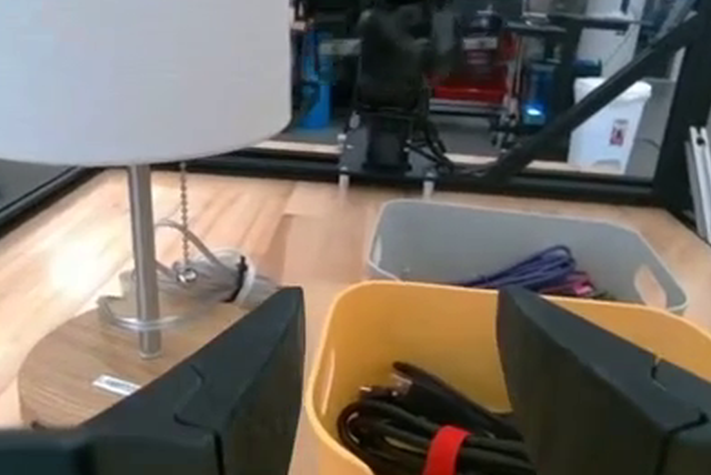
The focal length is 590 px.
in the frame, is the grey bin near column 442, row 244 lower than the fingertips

no

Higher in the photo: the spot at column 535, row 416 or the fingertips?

the fingertips

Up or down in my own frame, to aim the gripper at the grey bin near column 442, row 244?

down

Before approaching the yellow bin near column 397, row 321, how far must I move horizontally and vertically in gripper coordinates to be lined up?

right by 0.6 in / down by 4.9 in

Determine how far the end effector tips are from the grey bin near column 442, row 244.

roughly 15.0 in

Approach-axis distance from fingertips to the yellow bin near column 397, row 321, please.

roughly 8.4 in

